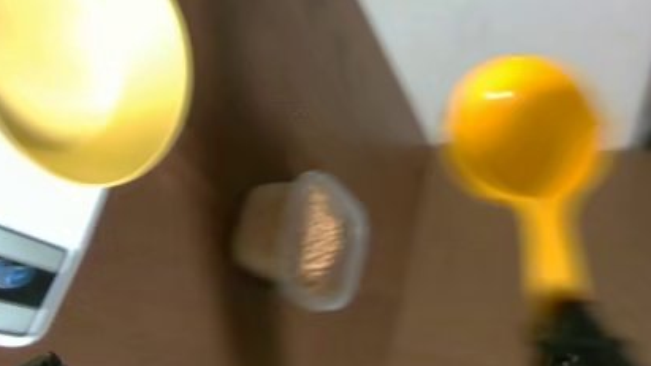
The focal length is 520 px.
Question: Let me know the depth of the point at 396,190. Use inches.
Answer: 35.6

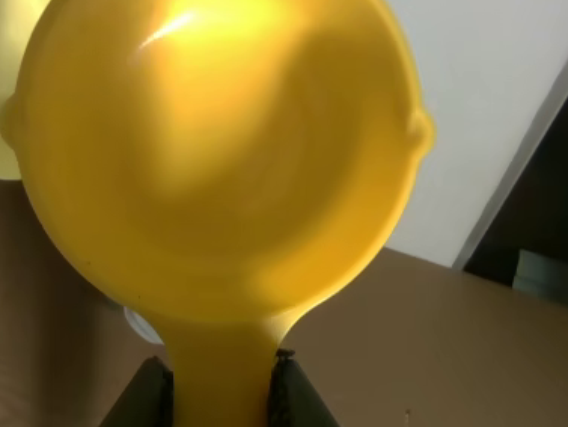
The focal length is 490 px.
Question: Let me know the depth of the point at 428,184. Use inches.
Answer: 32.0

